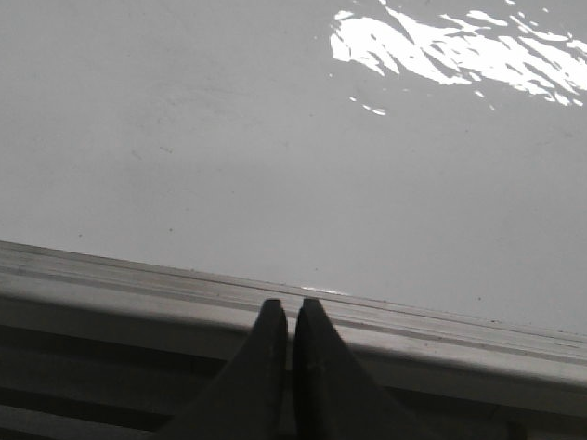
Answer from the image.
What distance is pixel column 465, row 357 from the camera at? 6.8 inches
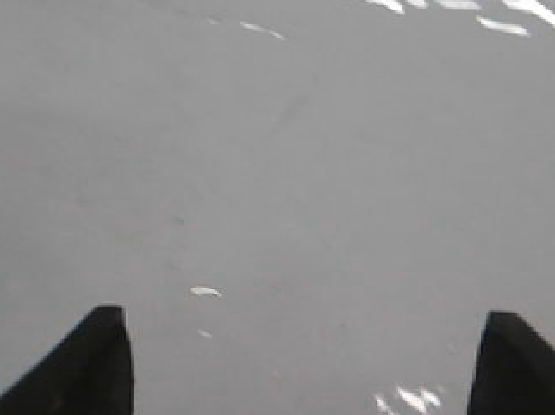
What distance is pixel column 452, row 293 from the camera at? 8.6 inches
